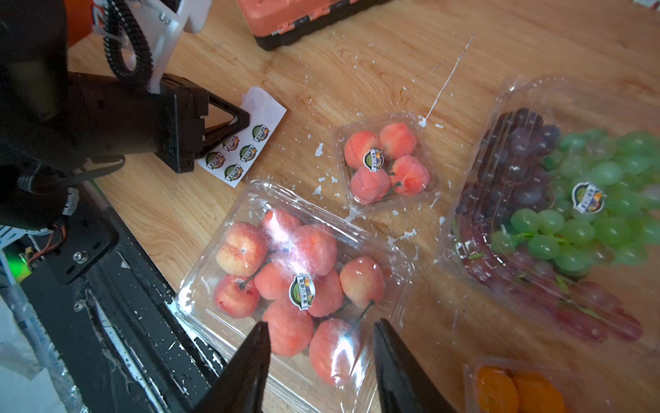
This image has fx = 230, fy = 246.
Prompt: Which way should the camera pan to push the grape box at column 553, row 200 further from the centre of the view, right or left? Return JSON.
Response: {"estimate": "left"}

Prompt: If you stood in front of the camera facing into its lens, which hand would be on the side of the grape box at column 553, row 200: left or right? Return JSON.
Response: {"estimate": "left"}

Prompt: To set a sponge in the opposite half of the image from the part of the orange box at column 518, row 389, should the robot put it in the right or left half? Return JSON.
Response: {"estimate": "left"}

